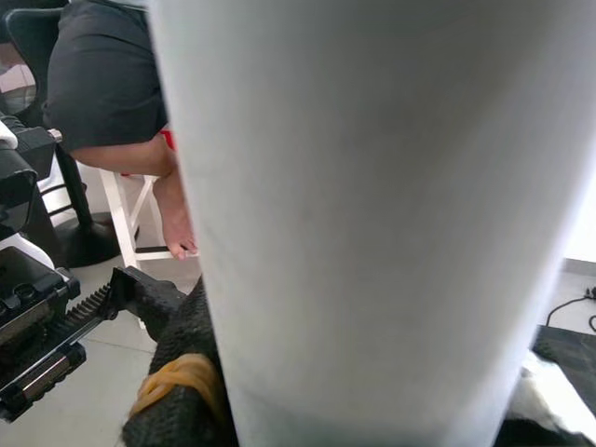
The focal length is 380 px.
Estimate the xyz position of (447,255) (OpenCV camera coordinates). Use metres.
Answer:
(0.021, 0.005, 0.053)

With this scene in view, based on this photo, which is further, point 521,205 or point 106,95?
point 106,95

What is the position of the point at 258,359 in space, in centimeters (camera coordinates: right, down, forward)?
(-0.6, 2.4, 6.4)

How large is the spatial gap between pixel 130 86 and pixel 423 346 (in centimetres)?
76.3

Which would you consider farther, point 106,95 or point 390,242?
point 106,95

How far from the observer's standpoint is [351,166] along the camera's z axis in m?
0.051

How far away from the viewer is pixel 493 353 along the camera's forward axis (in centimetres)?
6.0

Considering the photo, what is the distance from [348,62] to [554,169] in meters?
0.032

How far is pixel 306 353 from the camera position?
0.060m

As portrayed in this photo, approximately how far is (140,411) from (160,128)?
0.775 m

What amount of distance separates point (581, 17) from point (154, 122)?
2.549ft

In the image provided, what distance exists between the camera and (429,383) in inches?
2.37

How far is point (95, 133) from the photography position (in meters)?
0.654

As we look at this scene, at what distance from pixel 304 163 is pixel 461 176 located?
0.069 ft

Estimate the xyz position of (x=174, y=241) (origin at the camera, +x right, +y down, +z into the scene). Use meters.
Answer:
(-0.300, 0.060, 0.926)

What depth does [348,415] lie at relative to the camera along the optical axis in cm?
6.3

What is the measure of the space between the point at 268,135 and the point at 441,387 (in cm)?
4.9

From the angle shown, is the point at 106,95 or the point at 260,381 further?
the point at 106,95

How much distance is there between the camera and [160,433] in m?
0.065

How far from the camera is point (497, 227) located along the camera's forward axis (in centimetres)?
5.2

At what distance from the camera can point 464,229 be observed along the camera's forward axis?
0.170 ft
